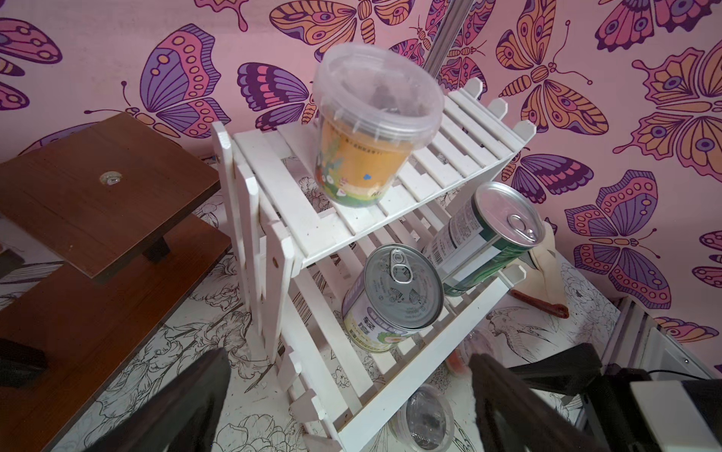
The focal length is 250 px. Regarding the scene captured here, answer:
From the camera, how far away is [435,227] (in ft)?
1.256

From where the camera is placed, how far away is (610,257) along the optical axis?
2.042ft

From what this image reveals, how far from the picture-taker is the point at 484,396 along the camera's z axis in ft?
0.303

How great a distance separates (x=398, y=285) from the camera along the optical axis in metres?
0.224

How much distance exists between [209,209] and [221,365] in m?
0.412

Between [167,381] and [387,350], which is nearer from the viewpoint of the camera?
[387,350]

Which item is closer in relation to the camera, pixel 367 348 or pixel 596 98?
pixel 367 348

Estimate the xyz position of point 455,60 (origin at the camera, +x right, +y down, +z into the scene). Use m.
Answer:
(0.261, -0.432, 0.714)

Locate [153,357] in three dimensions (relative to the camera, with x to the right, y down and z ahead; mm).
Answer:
(-260, 155, 312)

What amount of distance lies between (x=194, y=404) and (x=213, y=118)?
0.490 meters

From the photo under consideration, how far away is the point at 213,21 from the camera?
13.90 inches

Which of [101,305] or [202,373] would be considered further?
[101,305]

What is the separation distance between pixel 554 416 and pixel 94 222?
334 mm

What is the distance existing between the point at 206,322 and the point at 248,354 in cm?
7.3

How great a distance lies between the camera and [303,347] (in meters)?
0.249

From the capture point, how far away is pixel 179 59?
0.357 metres

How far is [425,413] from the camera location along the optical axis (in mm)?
316

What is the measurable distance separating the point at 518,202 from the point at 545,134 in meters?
0.483

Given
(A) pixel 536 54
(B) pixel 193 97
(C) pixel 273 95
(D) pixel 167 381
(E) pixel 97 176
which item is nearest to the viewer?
(E) pixel 97 176

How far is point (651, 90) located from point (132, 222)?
2.683 feet

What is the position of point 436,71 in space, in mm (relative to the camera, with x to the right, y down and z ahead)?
(221, -425, 751)

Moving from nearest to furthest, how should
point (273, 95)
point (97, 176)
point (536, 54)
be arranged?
point (97, 176) → point (273, 95) → point (536, 54)

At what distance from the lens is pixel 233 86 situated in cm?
43.3
